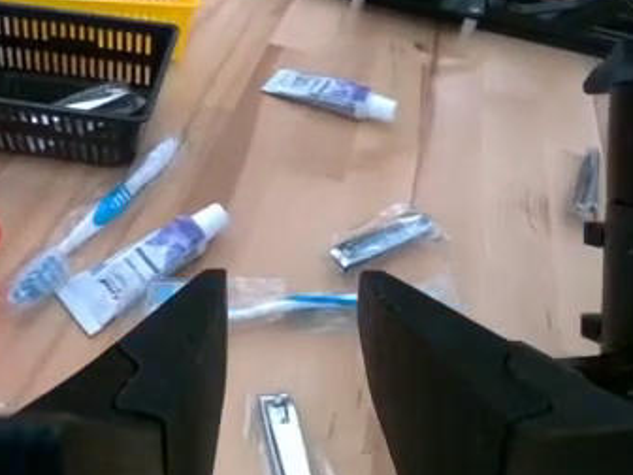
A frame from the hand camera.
With pixel x growing to the right, is the x of the silvery sachet near (381, 236) minus the x of the toothbrush near (100, 213) negative or positive? positive
From the camera's view, if a tape measure were pulled out from the toothbrush near (100, 213) to reach the gripper, which way would it extend, left or right? right
